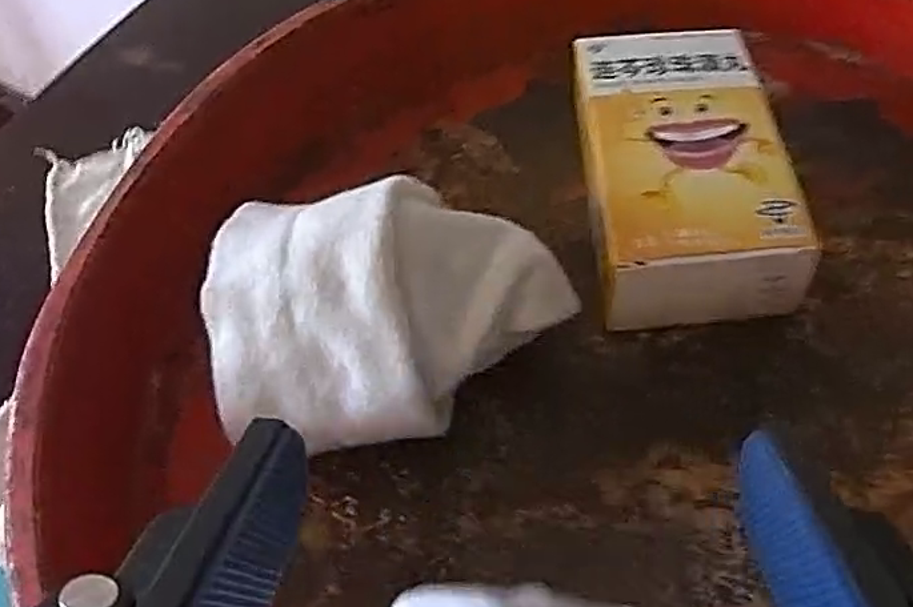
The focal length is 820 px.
Query: I'm wondering whether the yellow medicine box is less wide than 2 cm. Write 1 for yes and 0 for no.
Result: 0
Query: Quick one: depth of the yellow medicine box? Use a full sentence.
Result: The distance from the camera to the yellow medicine box comes out to 19.8 cm.
